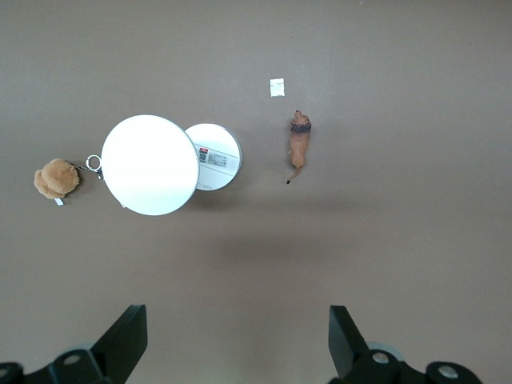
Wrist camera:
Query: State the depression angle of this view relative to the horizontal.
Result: Roughly 79 deg
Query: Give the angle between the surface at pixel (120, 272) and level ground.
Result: Roughly 0 deg
